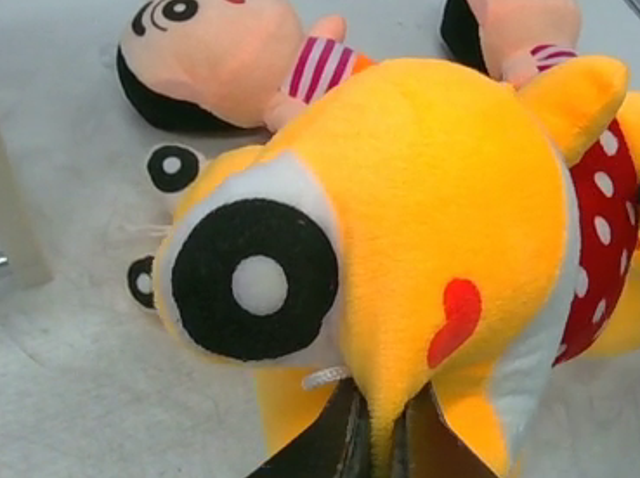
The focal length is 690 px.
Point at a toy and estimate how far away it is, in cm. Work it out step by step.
Pixel: (217, 56)
Edges: (118, 52), (358, 52)
Size in the image = 358 - 118 = 240 px
True size ≈ 14.7 cm
Depth = focal length × true size / size in the image = 690 × 14.7 / 240 = 42.3 cm
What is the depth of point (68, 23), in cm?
47.1
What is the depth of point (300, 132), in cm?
13.1
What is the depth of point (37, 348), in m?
0.365
